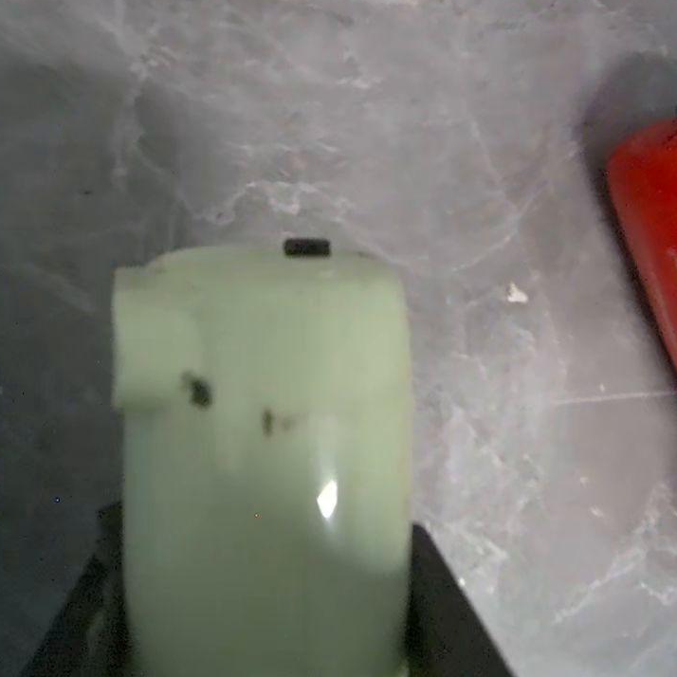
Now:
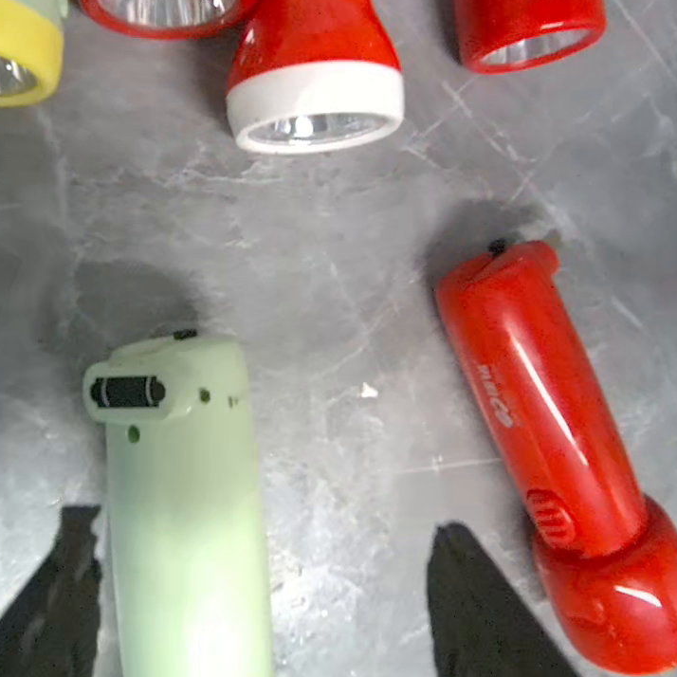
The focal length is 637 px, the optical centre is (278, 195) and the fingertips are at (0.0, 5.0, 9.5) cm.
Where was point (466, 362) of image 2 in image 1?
[653, 257]
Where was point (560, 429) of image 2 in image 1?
out of view
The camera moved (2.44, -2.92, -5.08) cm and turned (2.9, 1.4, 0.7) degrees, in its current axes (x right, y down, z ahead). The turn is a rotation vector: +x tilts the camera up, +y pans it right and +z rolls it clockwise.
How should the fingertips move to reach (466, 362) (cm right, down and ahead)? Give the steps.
In image 1: (653, 257)
Lens distortion: small
Without the rotation = (653, 257) rotated by (-2.9, -1.4, -0.7) degrees = (635, 284)
Parallax in x = 635 - 466 = 169 px
Pixels from centre = 635 - 278 = 357 px
Depth = (focal length · move right - pixels from centre · move ahead) / parallax = (637 · 2.44 - 357 · (-5.08)) / 169 = (1554.28 - (-1813.56)) / 169 = 3367.84 / 169 = 19.9 cm
Right of the camera ≈ 5.9 cm
Down from the camera ≈ 4.9 cm
Offset = (right, down, depth) - fingertips = (5.9, 4.9, 19.9) - (0.0, 5.0, 9.5) = (5.9, -0.1, 10.4) cm
Between the fingers? no
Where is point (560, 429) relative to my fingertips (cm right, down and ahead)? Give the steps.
In image 1: out of view, so can't triangulate
Depth by eye ≈ 18.6 cm
Right of the camera ≈ 8.3 cm
Down from the camera ≈ 6.4 cm
Offset = (right, down, depth) - fingertips = (8.3, 6.4, 18.6) - (0.0, 5.0, 9.5) = (8.3, 1.4, 9.1) cm
Between the fingers? no
